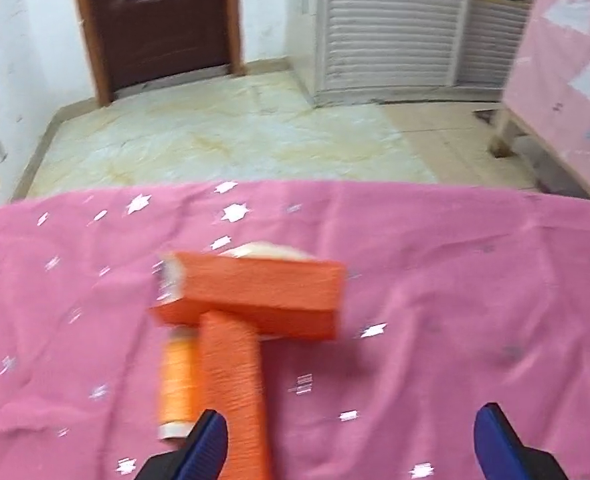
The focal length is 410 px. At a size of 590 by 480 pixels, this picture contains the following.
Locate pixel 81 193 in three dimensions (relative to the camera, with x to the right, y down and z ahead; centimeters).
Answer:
(-17.3, -4.3, 30.1)

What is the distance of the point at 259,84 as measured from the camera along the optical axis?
2268 millimetres

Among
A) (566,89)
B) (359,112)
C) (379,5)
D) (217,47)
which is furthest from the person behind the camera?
(217,47)

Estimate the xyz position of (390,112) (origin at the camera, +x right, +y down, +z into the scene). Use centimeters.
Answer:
(46.5, -66.0, 198.1)

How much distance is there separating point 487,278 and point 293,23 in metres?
2.20

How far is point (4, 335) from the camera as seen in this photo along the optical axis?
211 mm

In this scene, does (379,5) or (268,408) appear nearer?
(268,408)

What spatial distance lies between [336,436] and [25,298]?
218mm

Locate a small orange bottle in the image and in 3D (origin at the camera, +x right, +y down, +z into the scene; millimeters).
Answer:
[176,385], at (-55, 64, 174)

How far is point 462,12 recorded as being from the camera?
1.74m

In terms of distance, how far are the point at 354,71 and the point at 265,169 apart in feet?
2.44

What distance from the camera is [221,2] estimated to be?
2.10 meters

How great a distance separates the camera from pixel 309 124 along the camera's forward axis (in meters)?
1.89

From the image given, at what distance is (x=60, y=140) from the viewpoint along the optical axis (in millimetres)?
2029

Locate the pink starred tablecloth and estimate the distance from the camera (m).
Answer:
(479,322), 0.205 m

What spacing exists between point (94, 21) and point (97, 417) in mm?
2479

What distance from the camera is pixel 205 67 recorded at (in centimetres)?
236.6

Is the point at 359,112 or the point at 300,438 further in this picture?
the point at 359,112

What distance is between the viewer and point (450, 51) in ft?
6.25
